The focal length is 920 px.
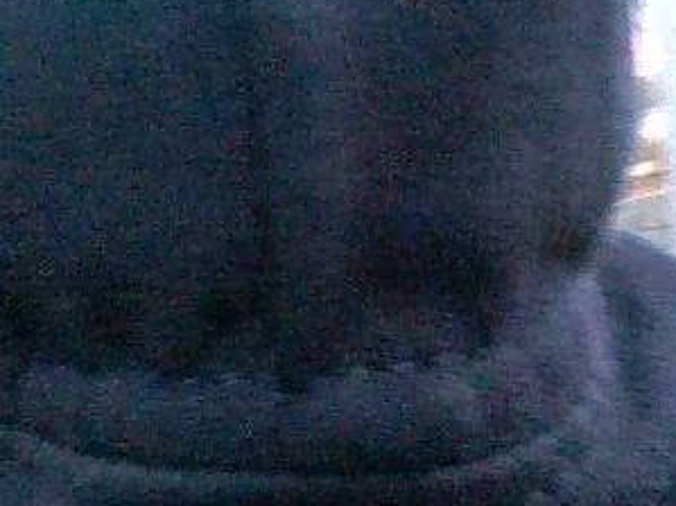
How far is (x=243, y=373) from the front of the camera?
0.062 meters

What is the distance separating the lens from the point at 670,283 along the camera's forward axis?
0.217 ft

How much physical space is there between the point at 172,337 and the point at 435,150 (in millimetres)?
22

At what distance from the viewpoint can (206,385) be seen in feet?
0.205

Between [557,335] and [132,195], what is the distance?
3.0 centimetres

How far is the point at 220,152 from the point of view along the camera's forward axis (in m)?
0.058

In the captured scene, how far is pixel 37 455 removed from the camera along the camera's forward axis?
6.7 cm

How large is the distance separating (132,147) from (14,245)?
0.45 inches

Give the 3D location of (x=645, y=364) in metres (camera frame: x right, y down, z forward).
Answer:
(0.021, 0.008, 0.063)

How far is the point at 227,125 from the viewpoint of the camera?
5.7 centimetres

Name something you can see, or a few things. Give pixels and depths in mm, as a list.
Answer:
- cloth [222, 170]: 58 mm

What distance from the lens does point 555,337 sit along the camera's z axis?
0.062 meters

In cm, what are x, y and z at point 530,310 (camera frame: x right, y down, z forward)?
(1.3, 0.4, 6.2)

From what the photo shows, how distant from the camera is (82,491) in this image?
2.54 inches
